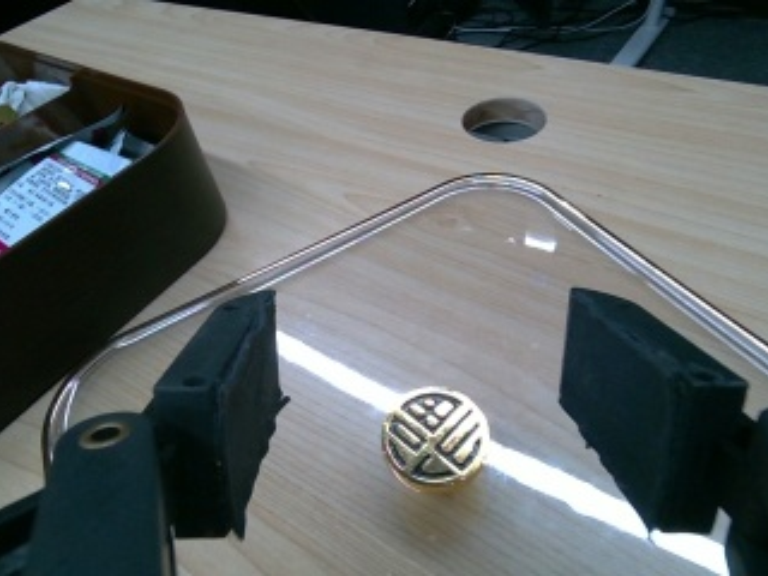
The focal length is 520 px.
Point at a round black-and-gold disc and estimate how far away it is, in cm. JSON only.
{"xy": [435, 438], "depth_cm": 15.9}
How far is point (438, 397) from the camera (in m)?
0.169
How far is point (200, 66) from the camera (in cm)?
42.5
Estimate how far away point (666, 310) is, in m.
0.214
